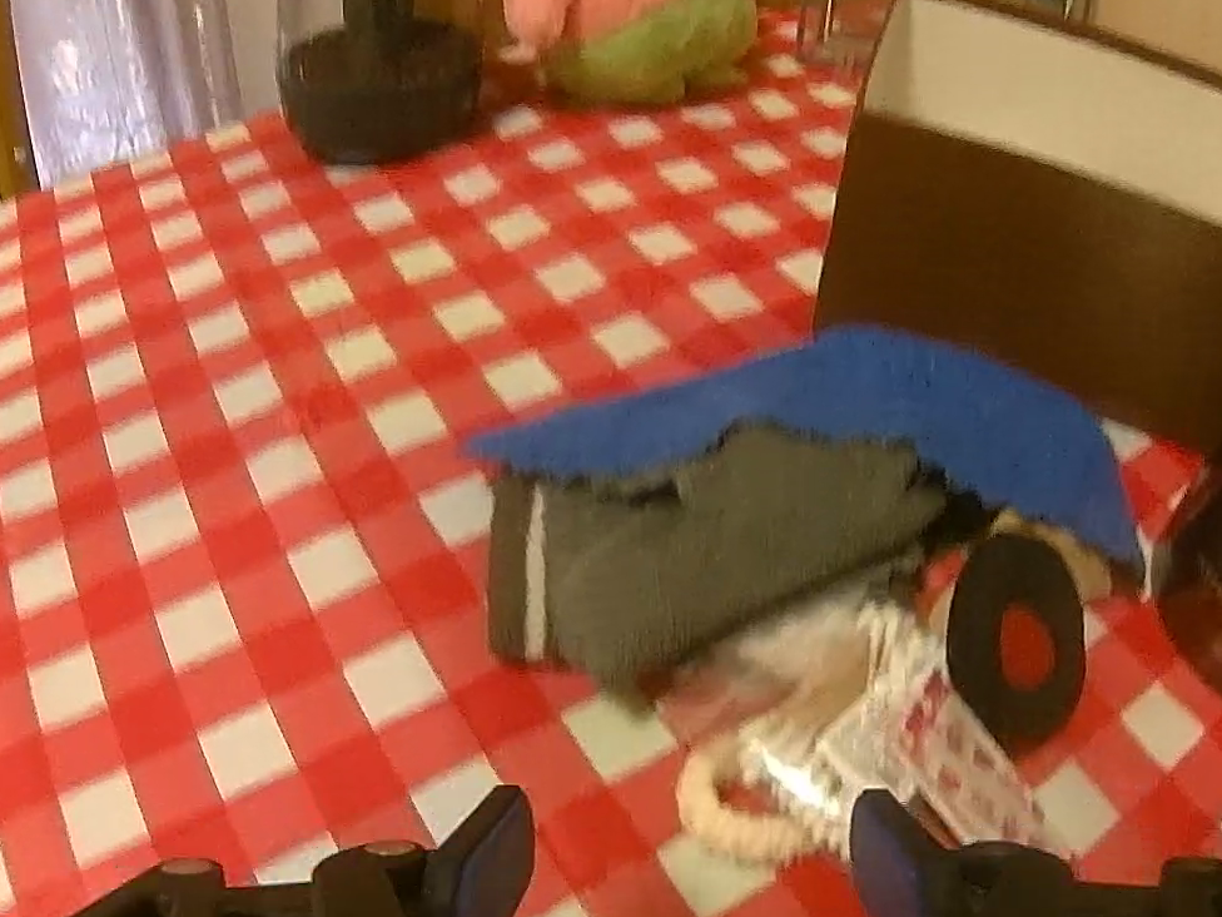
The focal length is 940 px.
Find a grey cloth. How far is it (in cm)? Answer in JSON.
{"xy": [617, 580], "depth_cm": 27.4}
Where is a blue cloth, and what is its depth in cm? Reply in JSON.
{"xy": [1007, 439], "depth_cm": 31.3}
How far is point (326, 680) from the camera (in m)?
0.29
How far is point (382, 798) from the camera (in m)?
0.27
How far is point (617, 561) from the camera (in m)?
0.28
